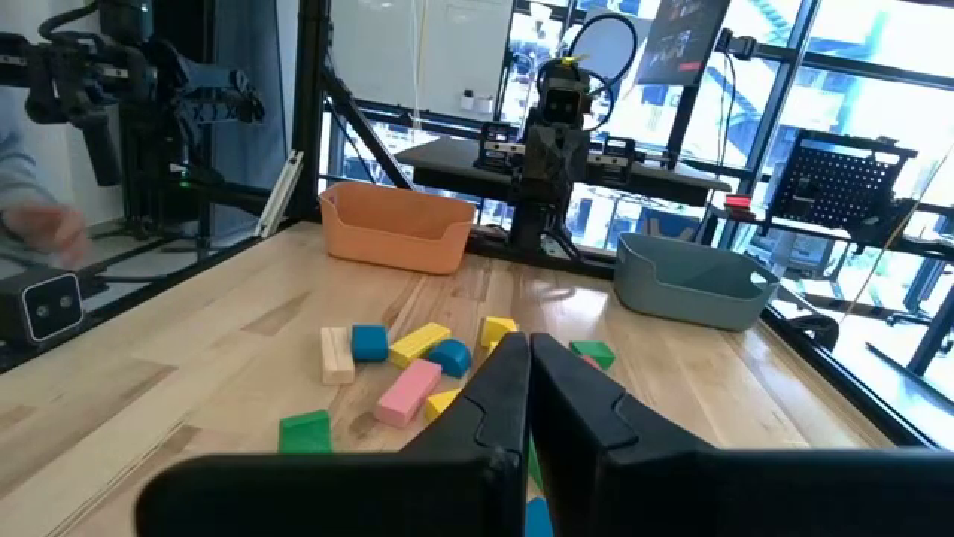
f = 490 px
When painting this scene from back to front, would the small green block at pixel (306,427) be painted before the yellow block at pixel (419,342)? no
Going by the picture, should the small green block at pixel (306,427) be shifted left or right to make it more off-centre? left
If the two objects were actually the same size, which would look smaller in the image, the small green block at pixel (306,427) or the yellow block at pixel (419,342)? the yellow block
